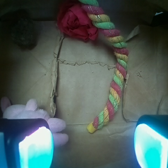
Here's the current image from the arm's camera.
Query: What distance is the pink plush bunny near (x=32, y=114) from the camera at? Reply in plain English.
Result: From where the picture was taken, the pink plush bunny near (x=32, y=114) is about 12.9 centimetres away.
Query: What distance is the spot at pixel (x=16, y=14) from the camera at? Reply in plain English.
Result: From where the picture was taken, the spot at pixel (x=16, y=14) is about 15.6 centimetres away.
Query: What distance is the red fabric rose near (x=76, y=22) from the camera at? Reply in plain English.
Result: From where the picture was taken, the red fabric rose near (x=76, y=22) is about 13.5 centimetres away.
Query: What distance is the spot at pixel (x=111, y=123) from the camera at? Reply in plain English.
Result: From where the picture was taken, the spot at pixel (x=111, y=123) is about 15.9 centimetres away.
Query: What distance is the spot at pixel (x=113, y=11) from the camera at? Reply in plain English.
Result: From where the picture was taken, the spot at pixel (x=113, y=11) is about 15.8 centimetres away.
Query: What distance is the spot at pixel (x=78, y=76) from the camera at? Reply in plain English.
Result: From where the picture was taken, the spot at pixel (x=78, y=76) is about 16.2 centimetres away.
